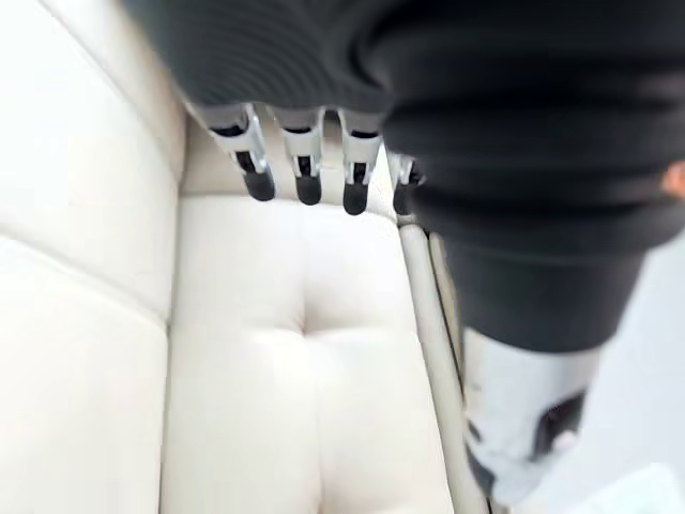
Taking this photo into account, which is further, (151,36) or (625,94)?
(151,36)

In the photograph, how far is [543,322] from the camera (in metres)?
0.055

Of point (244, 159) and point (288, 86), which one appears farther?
point (244, 159)

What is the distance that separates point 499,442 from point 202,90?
109mm

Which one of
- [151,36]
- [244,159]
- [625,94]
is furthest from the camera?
[244,159]

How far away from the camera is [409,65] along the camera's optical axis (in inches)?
1.68

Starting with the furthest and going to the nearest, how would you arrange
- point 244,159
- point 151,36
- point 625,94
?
point 244,159
point 151,36
point 625,94

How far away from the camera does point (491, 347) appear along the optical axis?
6.3 centimetres

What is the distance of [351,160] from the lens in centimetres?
18.0

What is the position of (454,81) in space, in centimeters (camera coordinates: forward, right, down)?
(4.2, 1.3, -2.4)

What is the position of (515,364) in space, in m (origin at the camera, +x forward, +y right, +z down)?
(0.062, 0.031, 0.019)

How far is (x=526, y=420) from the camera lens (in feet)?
0.226

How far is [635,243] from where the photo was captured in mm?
46

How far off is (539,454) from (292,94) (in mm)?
97

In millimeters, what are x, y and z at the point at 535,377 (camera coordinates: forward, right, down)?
(61, 35, 21)

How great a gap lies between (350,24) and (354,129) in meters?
0.093

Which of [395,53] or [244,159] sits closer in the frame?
[395,53]

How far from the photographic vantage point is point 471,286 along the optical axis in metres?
0.061

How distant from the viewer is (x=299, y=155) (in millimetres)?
171

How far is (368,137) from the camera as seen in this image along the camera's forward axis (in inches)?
6.07

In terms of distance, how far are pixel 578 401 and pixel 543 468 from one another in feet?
0.079

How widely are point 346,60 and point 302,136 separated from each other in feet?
0.370

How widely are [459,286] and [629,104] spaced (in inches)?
1.43
